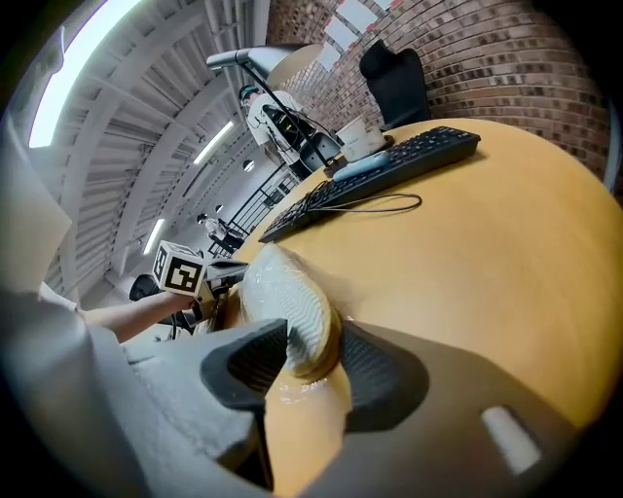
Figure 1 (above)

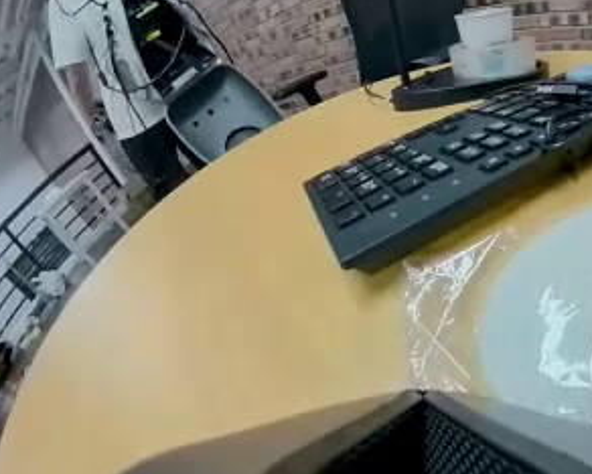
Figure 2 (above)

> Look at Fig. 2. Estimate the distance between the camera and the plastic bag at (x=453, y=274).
133 mm
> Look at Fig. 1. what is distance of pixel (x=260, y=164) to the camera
4183 mm
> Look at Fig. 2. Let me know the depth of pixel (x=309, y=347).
152 mm
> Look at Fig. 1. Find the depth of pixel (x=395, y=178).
160 mm
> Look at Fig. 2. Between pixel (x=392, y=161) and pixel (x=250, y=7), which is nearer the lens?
Pixel (x=392, y=161)
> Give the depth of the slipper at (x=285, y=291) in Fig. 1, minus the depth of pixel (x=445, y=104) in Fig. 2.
-171 mm
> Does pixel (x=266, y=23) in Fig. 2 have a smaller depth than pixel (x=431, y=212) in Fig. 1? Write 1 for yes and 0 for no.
0
